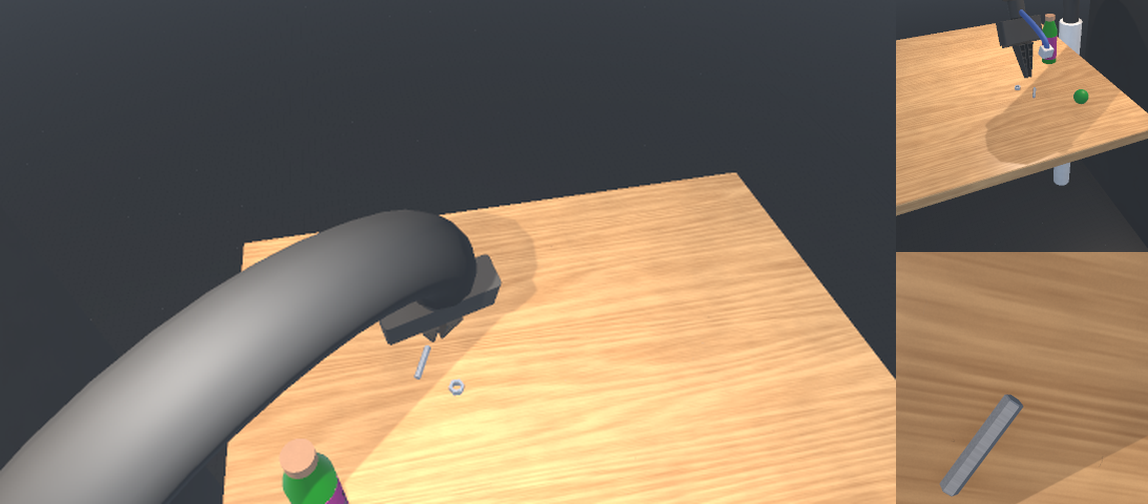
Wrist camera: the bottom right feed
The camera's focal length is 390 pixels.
Of the spot at x=1096, y=493 and the spot at x=1030, y=296, the one nearer the lens is the spot at x=1030, y=296.
The segment joining the spot at x=963, y=257 and the spot at x=1139, y=375 has a length of 3 inches.
Along the camera's viewing axis, the spot at x=1126, y=414 is 6 inches out.
The distance of the spot at x=1014, y=320 from the spot at x=1096, y=493 is about 3 inches.
